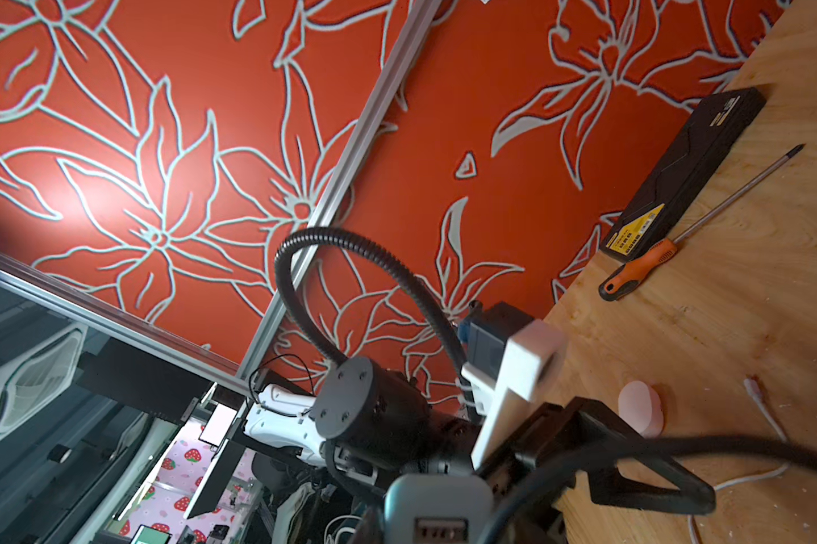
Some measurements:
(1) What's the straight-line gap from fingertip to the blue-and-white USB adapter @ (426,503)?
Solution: 0.4 inches.
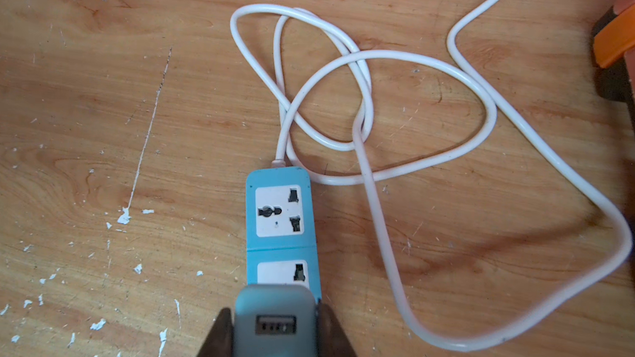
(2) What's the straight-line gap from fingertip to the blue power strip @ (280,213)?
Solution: 4.3 inches.
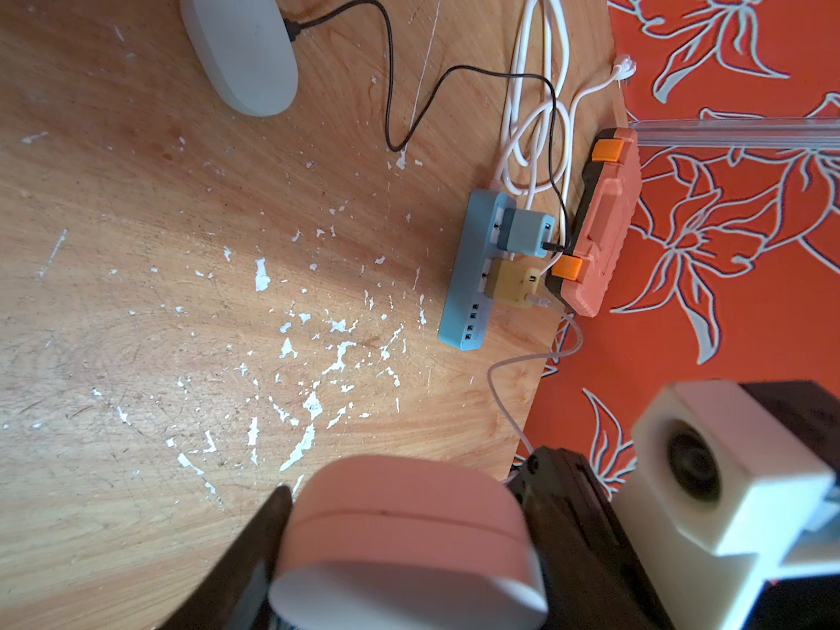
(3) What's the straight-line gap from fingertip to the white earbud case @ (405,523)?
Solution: 1.2 inches.
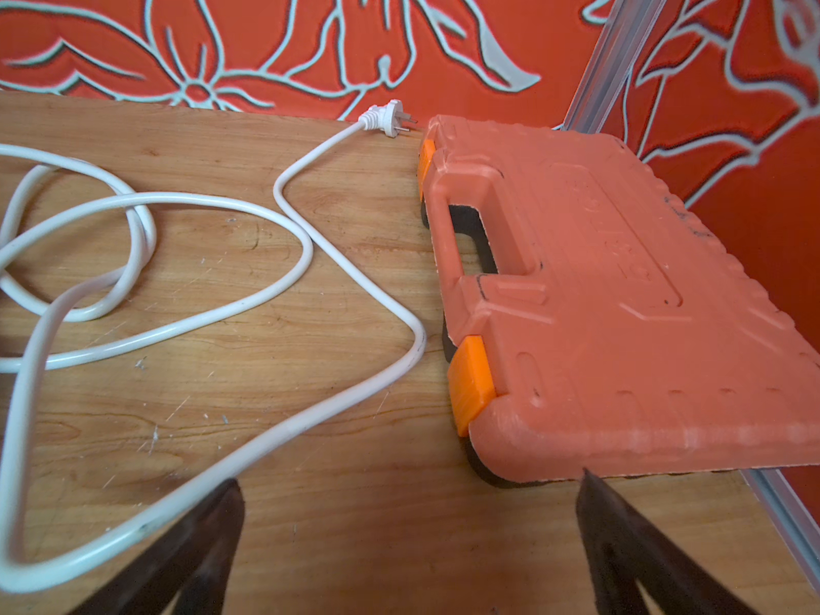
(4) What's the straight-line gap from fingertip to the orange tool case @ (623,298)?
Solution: 6.0 inches.
